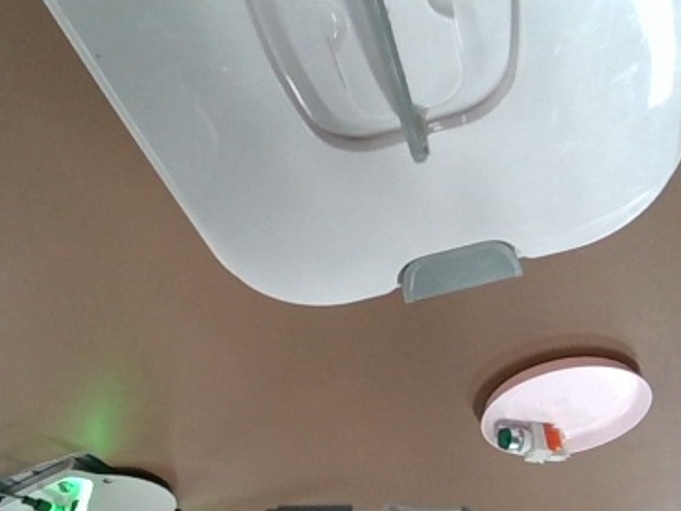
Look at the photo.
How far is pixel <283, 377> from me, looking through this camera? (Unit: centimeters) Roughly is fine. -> 71
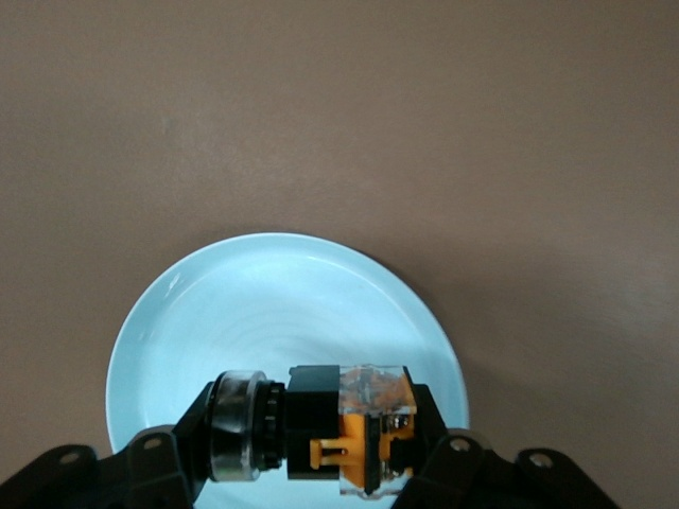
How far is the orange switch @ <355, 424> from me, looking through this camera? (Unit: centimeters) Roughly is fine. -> 12
